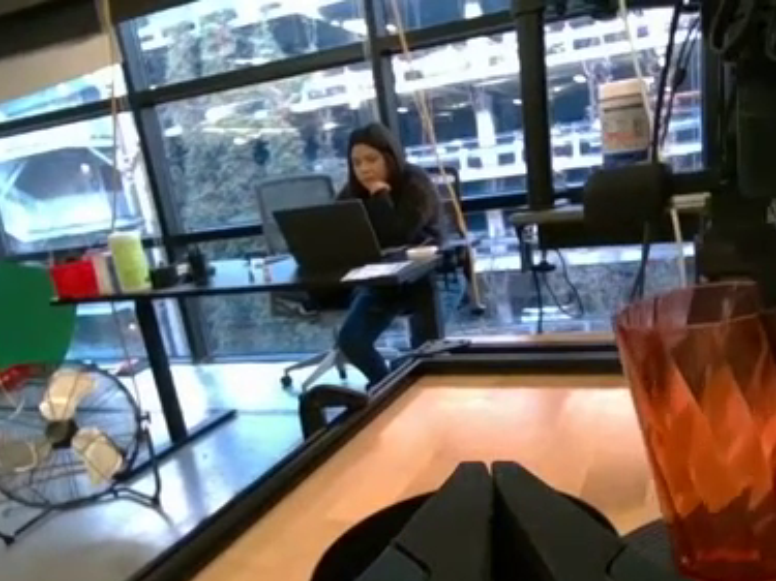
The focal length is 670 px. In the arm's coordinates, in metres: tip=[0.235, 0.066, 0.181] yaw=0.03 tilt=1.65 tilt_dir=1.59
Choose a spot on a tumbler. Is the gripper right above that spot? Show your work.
Tumbler: pixel (712, 439)
Going straight down, the gripper lands: below the picture
Offset right in the picture ≈ 0.128 m
Offset up in the picture ≈ 0.220 m
Picture right, in the arm's axes = (cos(yaw), sin(yaw)) = (cos(0.03), sin(0.03)) = (1.000, 0.030)
Picture up, in the arm's axes = (-sin(yaw), cos(yaw)) = (-0.030, 1.000)
Move = offset right · picture right + offset up · picture up = 0.128 · (1.000, 0.030) + 0.220 · (-0.030, 1.000) = (0.121, 0.224) m
Target = tip + move = (0.235, 0.066) + (0.121, 0.224) = (0.356, 0.290) m
Distance to move = √(0.121² + 0.224²) = 0.255 m
Lined up (within 0.02 m)? 0.255 ≥ 0.02, so no
